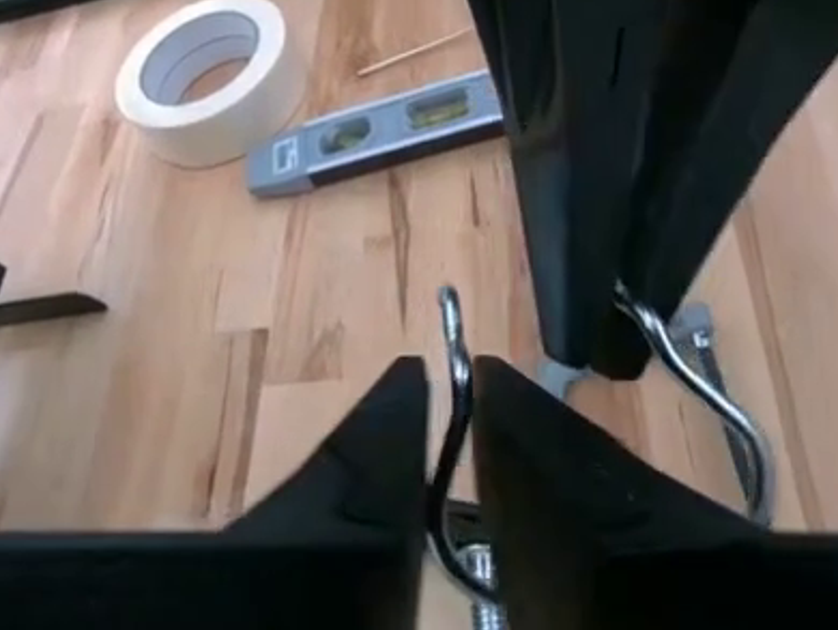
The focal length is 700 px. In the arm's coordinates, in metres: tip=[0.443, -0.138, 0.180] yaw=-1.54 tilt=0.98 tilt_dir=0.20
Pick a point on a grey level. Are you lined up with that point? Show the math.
Grey level: pixel (394, 130)
Going straight down, the gripper lands at: (544, 602)
Gap right in the image ≈ -0.051 m
Gap up in the image ≈ 0.236 m
Image right, in the arm's axes = (cos(yaw), sin(yaw)) = (cos(-1.54), sin(-1.54)) = (0.031, -1.000)
Image up, in the arm's axes = (-sin(yaw), cos(yaw)) = (1.000, 0.031)
Move = gap right × image right + gap up × image up = -0.051 × (0.031, -1.000) + 0.236 × (1.000, 0.031) = (0.234, 0.058) m
Target = tip + move = (0.443, -0.138) + (0.234, 0.058) = (0.677, -0.080) m
Length of the move = √(0.234² + 0.058²) = 0.241 m
Lined up (within 0.02 m)? 0.241 ≥ 0.02, so no
